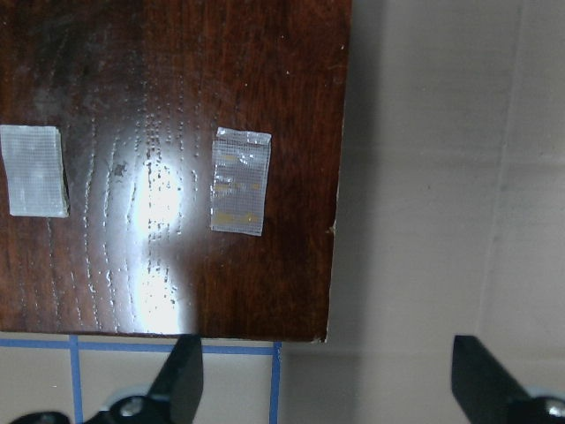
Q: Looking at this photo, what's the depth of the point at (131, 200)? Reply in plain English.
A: The range from the camera to the point at (131, 200) is 23.8 cm.
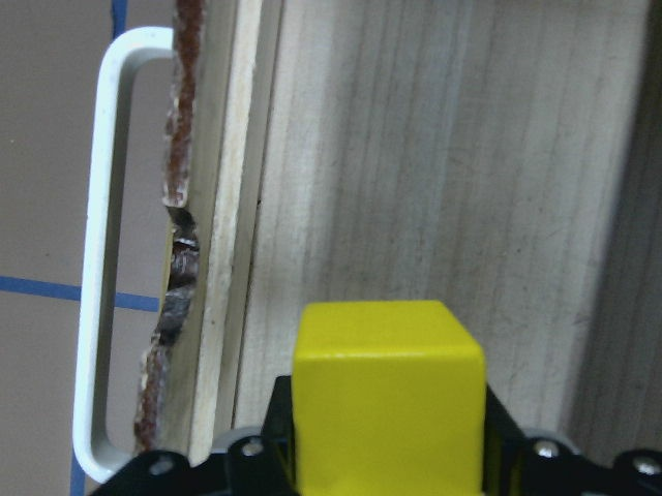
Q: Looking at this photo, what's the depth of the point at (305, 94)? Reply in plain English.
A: The range from the camera to the point at (305, 94) is 19.6 cm.
